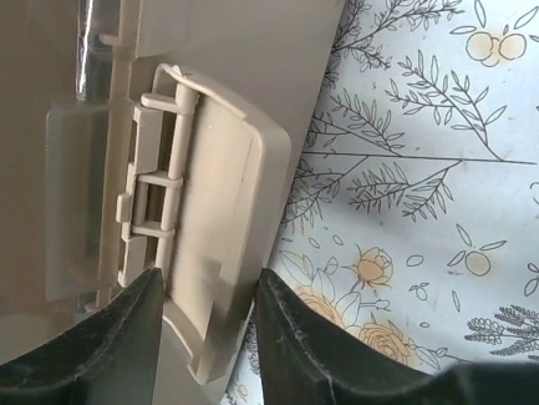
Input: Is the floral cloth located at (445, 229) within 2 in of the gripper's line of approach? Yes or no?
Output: no
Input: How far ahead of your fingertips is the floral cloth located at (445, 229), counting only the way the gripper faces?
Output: About 36 mm.
